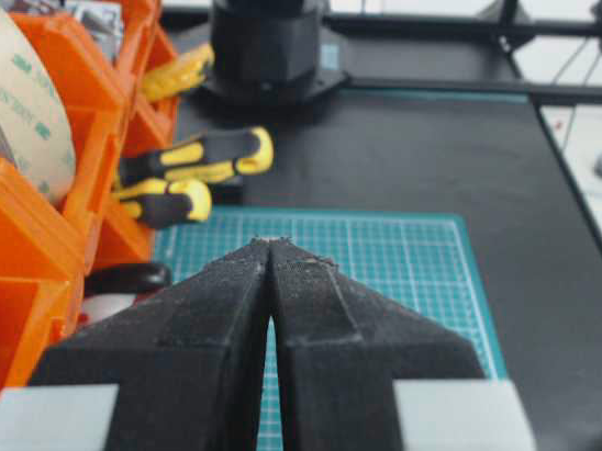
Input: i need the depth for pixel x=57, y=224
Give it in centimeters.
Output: 23.9 centimeters.
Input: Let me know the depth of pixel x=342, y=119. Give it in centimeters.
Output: 77.6 centimeters.
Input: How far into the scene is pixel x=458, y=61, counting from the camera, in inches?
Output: 35.5 inches.
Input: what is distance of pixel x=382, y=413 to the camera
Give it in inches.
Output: 2.7 inches.
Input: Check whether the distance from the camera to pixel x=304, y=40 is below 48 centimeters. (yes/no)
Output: No.
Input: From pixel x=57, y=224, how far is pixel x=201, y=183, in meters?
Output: 0.158 meters.
